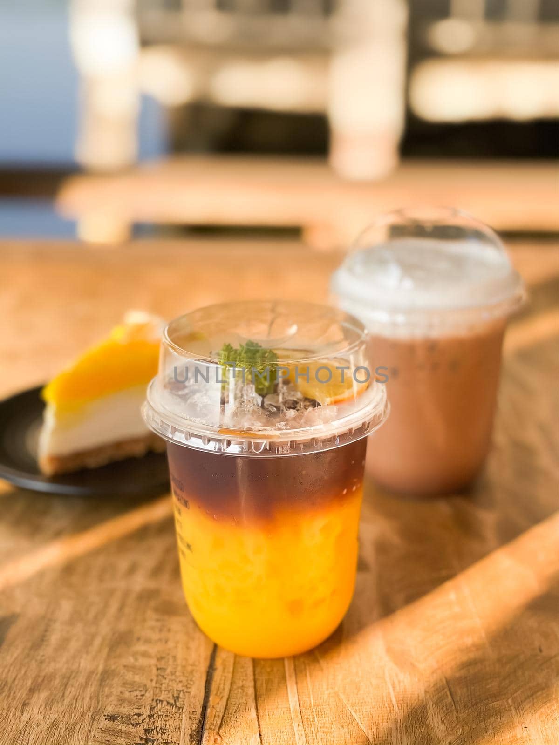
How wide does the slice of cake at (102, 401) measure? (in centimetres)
About 6.6 cm, judging by the image.
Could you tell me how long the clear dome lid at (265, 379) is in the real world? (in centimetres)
Looks like 8.6 cm.
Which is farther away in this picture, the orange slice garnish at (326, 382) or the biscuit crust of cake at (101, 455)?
I'd go with the biscuit crust of cake.
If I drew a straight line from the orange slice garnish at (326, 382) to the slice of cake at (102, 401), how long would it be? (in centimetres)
Straight line: 21.0 cm.
